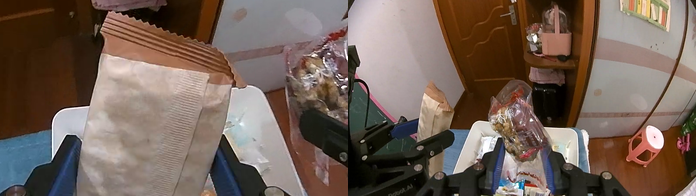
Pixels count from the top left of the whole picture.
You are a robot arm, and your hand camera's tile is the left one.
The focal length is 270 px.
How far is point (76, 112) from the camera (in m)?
0.358
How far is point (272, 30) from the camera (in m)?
0.916
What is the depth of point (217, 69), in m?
0.100
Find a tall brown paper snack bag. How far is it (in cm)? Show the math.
Location: (147, 153)
Edge pixels: (82, 140), (211, 166)
Size in pixels = √((211 - 82)² + (166 - 140)²) = 132 px
Physical size ≈ 5.1 cm
Distance = focal length · physical size / size in pixels = 270 · 5.1 / 132 = 10.4 cm
